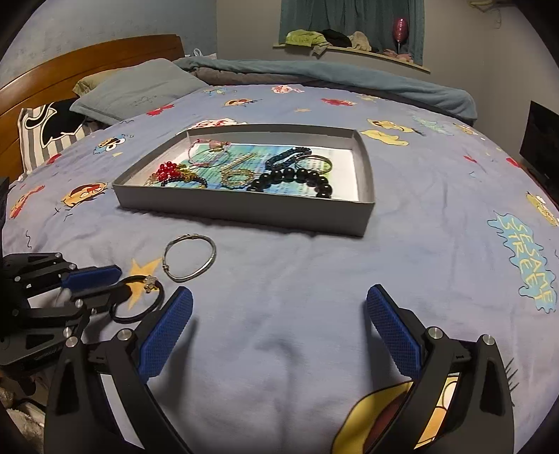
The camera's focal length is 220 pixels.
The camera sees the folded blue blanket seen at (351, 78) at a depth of 89 cm.
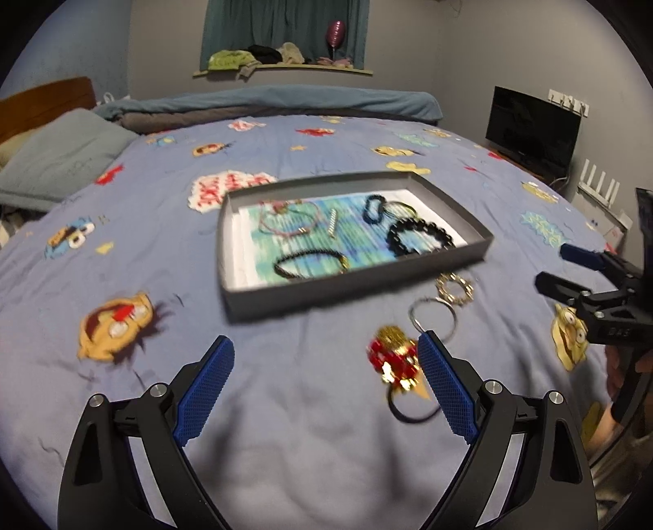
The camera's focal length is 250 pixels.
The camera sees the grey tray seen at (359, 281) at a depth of 21 cm.
